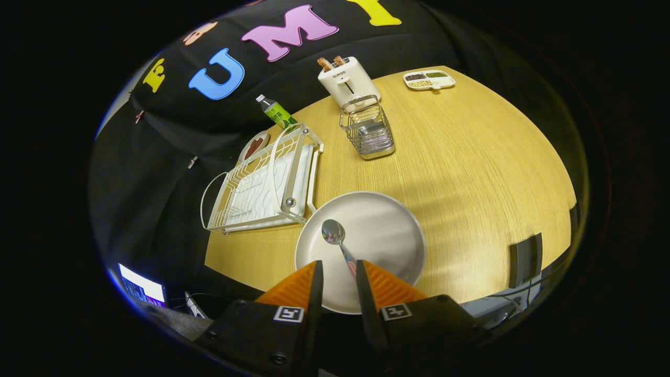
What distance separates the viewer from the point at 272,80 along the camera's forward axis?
591 millimetres

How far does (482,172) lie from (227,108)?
3.598 feet

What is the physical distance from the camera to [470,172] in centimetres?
20.5

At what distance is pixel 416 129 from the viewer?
305 mm

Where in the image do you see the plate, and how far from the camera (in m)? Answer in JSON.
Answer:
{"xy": [387, 230], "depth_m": 0.235}

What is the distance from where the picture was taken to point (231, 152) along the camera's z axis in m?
0.986

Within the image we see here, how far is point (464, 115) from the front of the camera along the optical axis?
0.253 metres

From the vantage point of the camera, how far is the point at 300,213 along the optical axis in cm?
31.6

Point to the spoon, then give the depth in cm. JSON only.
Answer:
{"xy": [336, 236], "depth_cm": 26.3}

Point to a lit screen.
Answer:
(140, 288)

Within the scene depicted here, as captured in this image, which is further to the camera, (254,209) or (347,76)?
(254,209)

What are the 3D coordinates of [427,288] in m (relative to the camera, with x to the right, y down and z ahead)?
(0.112, 0.135, 0.165)

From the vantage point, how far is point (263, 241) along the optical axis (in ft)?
1.235

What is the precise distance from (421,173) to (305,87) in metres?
0.737

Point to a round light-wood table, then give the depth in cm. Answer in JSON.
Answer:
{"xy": [471, 157], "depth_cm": 21.3}

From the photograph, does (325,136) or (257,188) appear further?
(257,188)

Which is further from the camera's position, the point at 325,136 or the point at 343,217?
the point at 325,136

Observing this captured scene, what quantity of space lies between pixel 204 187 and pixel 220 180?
14.5cm

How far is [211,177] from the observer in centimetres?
93.3

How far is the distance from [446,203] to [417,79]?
0.474 metres

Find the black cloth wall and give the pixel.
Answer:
(172,131)

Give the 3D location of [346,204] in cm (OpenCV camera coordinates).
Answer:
(1.2, 1.7, 28.5)
